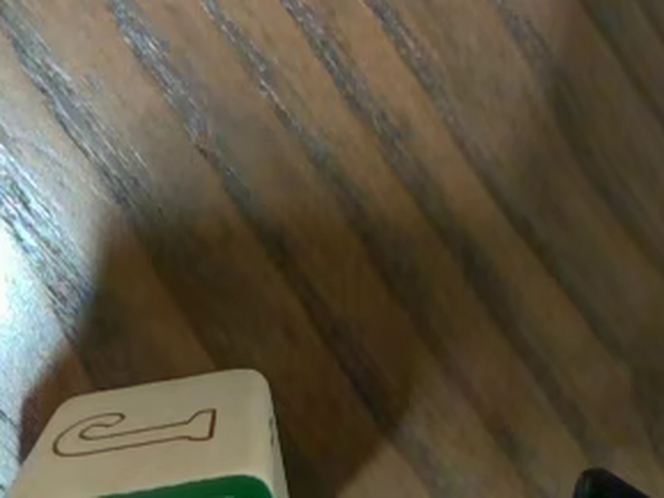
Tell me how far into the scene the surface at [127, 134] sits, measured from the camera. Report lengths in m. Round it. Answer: Looks like 0.10 meters.
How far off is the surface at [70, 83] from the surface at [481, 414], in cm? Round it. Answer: Around 7 centimeters.
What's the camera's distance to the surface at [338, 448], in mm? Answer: It's 107 millimeters away.
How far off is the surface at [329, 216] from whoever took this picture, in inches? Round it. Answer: The camera is 4 inches from the surface at [329, 216].
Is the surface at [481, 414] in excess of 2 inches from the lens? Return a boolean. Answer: true
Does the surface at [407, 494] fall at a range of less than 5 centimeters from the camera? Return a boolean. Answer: false
